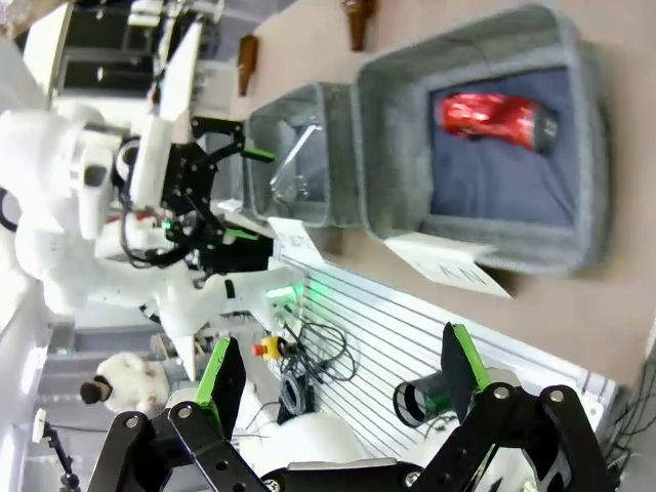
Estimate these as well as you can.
> Give me the depth of the spot at (313,109). Answer in centimeters.
66.0
> Does the spot at (531,407) or the spot at (562,476) sit farther from the camera?
spot at (531,407)
> Using depth, how far is the spot at (313,109) from the spot at (526,280) in centimeters?
48.2
